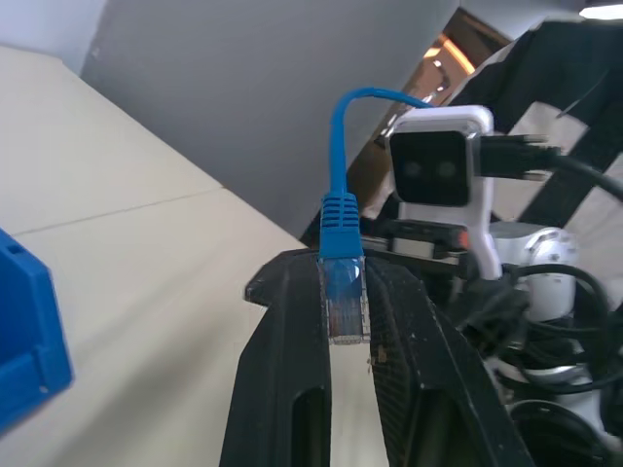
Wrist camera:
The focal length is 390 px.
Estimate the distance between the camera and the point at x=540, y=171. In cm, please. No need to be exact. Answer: 16 centimetres
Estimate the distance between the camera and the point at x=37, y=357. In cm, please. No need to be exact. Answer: 18 centimetres
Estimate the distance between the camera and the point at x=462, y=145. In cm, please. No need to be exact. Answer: 17 centimetres
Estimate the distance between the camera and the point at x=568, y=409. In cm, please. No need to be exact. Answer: 28 centimetres
